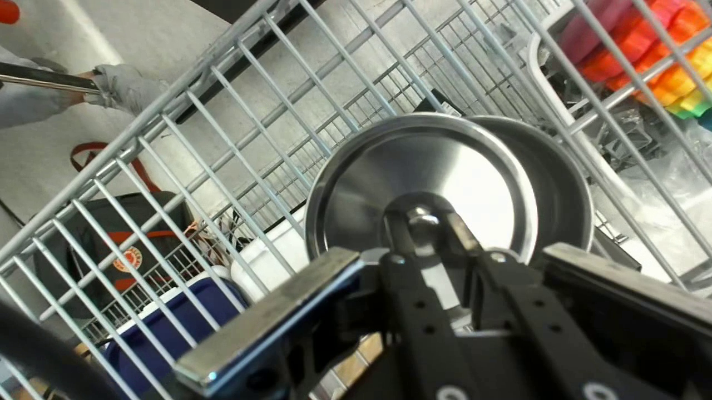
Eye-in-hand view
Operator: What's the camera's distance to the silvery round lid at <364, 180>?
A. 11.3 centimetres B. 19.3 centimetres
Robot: B
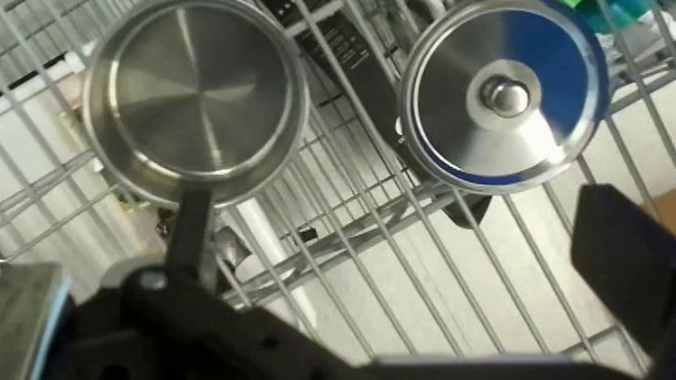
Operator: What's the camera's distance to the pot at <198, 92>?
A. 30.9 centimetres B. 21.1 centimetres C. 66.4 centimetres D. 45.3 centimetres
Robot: A
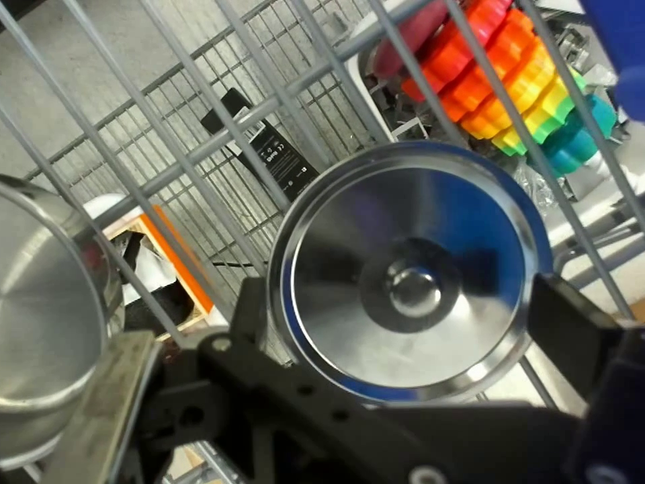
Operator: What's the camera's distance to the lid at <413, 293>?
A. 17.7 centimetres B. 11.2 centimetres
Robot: A
